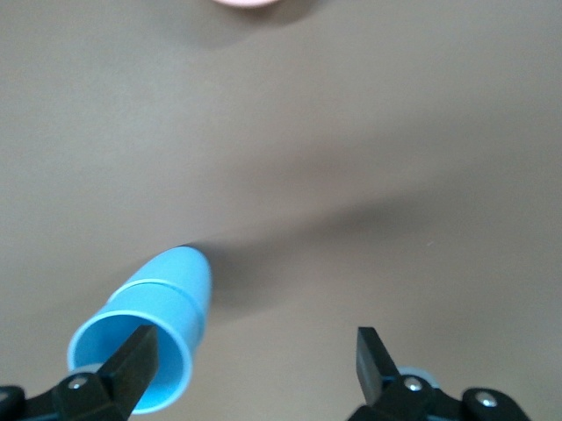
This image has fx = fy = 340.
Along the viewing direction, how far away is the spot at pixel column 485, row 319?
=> 0.401 m.
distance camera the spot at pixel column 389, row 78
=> 0.326 m.
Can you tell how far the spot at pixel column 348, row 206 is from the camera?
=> 0.357 m.
